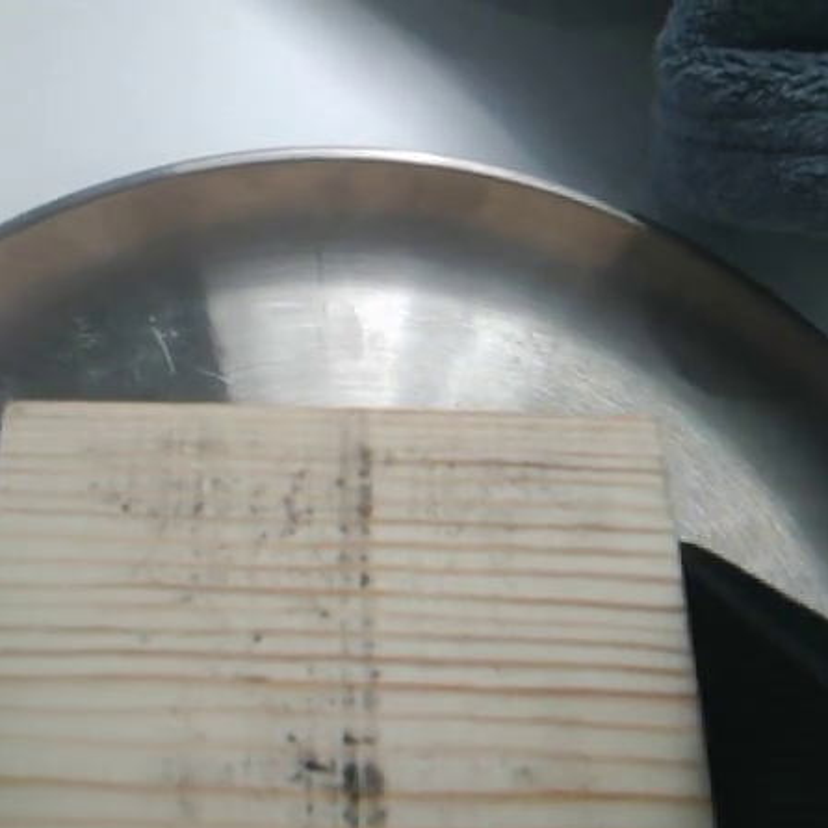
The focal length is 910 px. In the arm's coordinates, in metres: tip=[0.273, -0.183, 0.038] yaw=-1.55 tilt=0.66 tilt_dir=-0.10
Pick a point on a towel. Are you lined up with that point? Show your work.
Towel: pixel (789, 97)
Going straight down, the gripper lands at: (334, 647)
Offset right in the image ≈ 0.084 m
Offset up in the image ≈ 0.097 m
Image right, in the arm's axes = (cos(yaw), sin(yaw)) = (cos(-1.55), sin(-1.55)) = (0.021, -1.000)
Image up, in the arm's axes = (-sin(yaw), cos(yaw)) = (1.000, 0.021)
Move = offset right × image right + offset up × image up = 0.084 × (0.021, -1.000) + 0.097 × (1.000, 0.021) = (0.099, -0.082) m
New position = tip + move = (0.273, -0.183) + (0.099, -0.082) = (0.372, -0.265) m
Distance to move = √(0.099² + (-0.082)²) = 0.129 m
Lined up (within 0.02 m)? 0.129 ≥ 0.02, so no
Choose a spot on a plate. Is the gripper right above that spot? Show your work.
Plate: pixel (290, 277)
Going straight down, the gripper lands at: (334, 647)
Offset right in the image ≈ -0.003 m
Offset up in the image ≈ 0.080 m
Image right, in the arm's axes = (cos(yaw), sin(yaw)) = (cos(-1.55), sin(-1.55)) = (0.021, -1.000)
Image up, in the arm's axes = (-sin(yaw), cos(yaw)) = (1.000, 0.021)
Move = offset right × image right + offset up × image up = -0.003 × (0.021, -1.000) + 0.080 × (1.000, 0.021) = (0.080, 0.005) m
New position = tip + move = (0.273, -0.183) + (0.080, 0.005) = (0.353, -0.178) m
Distance to move = √(0.080² + 0.005²) = 0.080 m
Lined up (within 0.02 m)? 0.080 ≥ 0.02, so no
